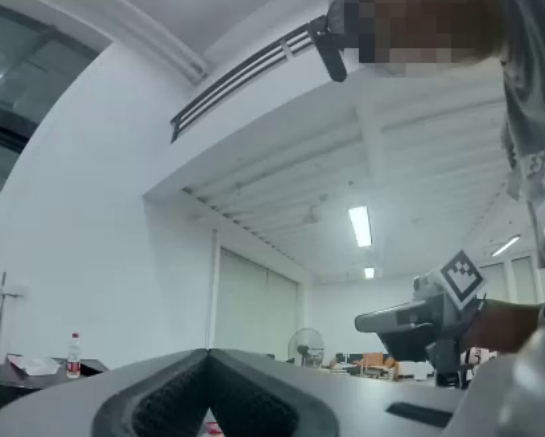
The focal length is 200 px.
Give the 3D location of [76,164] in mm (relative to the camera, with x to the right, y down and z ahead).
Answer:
(-1515, -525, 1139)

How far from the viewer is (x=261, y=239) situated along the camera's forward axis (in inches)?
127.37

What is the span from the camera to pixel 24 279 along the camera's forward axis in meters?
0.608

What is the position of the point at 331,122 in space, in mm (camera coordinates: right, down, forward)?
(457, -708, 1525)

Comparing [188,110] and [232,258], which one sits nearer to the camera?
[188,110]

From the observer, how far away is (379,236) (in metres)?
3.053

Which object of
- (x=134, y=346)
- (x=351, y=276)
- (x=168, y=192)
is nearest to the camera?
(x=134, y=346)

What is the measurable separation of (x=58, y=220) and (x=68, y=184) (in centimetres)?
31.7

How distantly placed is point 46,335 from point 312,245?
3515mm

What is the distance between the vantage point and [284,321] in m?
3.840

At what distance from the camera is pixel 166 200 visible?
1.863m

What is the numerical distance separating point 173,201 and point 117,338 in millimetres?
1417

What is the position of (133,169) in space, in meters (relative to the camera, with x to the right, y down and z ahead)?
(-1.289, -0.524, 1.630)

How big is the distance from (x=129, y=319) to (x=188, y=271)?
79.1 centimetres

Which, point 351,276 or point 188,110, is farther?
point 351,276

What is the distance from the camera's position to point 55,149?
0.991 metres

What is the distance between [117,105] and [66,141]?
77.6cm

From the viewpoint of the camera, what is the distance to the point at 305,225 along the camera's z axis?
112.61 inches

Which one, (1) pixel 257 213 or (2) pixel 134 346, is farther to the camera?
(1) pixel 257 213

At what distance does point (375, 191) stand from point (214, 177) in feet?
5.498

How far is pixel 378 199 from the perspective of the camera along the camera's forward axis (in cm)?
230.8

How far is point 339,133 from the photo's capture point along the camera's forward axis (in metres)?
1.610

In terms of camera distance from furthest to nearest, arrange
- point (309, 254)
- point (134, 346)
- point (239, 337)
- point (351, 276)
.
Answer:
1. point (351, 276)
2. point (309, 254)
3. point (239, 337)
4. point (134, 346)
